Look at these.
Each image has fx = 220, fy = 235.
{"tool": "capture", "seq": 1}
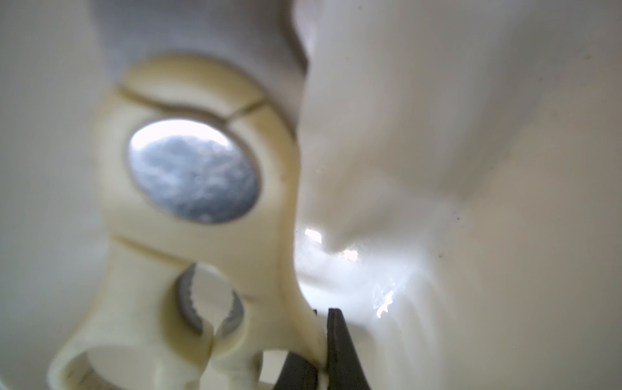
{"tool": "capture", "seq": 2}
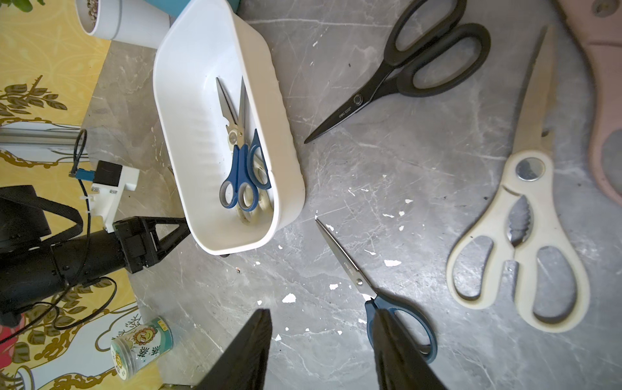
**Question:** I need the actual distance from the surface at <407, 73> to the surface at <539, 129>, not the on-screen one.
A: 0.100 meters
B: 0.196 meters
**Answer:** A

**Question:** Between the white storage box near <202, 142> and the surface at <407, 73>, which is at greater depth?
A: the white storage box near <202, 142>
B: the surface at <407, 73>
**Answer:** A

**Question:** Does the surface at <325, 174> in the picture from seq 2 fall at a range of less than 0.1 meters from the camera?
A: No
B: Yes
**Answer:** A

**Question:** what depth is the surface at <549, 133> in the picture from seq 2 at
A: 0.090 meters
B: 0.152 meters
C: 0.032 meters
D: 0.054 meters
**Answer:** B

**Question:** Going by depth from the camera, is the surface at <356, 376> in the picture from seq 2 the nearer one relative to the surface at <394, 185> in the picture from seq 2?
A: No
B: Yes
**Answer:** A

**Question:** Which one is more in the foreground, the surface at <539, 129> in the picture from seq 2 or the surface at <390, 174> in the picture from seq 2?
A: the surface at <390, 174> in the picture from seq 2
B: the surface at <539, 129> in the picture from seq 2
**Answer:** B

